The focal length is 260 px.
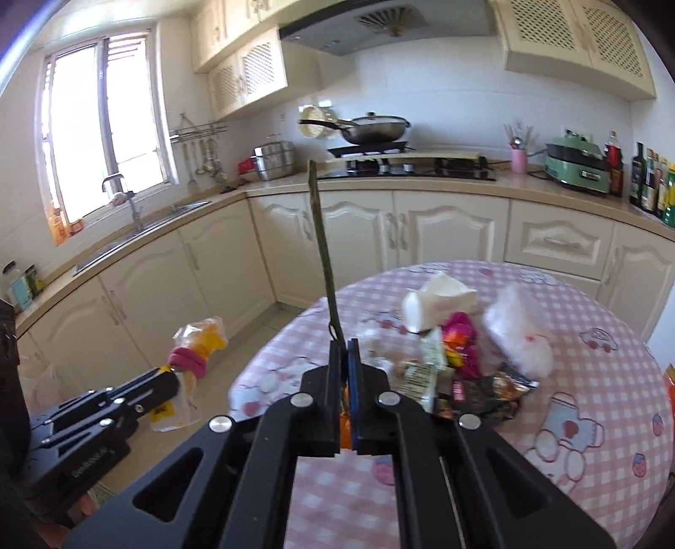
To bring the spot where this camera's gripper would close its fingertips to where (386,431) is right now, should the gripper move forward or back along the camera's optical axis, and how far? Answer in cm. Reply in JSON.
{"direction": "back", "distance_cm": 6.2}

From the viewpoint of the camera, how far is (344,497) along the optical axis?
0.503 ft

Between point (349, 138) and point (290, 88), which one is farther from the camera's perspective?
point (290, 88)

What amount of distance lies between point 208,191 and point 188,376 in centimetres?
180.1

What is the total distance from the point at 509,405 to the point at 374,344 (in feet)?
0.533

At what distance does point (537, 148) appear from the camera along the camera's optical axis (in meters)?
0.836

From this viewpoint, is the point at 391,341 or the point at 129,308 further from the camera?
the point at 129,308

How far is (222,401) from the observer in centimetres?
104.7

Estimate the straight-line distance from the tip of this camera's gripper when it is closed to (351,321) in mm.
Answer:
225

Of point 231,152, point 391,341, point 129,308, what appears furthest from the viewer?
point 231,152

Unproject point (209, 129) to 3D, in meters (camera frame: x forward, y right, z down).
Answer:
(1.451, -0.939, -1.101)

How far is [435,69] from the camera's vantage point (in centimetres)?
92.5

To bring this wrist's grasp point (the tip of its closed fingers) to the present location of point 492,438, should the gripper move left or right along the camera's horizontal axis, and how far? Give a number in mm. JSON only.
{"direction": "right", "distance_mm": 43}

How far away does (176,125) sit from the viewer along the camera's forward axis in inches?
48.95

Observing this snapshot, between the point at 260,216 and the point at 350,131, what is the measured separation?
2.077 ft

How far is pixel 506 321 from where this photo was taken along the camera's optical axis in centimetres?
22.8

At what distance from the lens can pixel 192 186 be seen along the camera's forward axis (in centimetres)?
148.8

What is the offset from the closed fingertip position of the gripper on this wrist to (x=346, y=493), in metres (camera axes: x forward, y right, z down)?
(0.027, 0.004, 0.131)

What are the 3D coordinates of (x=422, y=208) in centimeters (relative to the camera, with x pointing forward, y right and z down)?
(83.6, 28.1, -25.3)

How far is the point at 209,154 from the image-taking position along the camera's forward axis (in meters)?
1.523

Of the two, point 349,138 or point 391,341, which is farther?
point 349,138

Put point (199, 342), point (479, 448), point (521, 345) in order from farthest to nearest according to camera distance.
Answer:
point (521, 345), point (199, 342), point (479, 448)

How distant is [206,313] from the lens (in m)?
1.182

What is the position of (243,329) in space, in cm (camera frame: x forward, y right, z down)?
(141.5, -55.6, 26.7)

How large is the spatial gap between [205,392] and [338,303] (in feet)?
3.635

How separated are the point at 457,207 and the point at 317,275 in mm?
756

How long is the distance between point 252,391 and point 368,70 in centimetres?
158.3
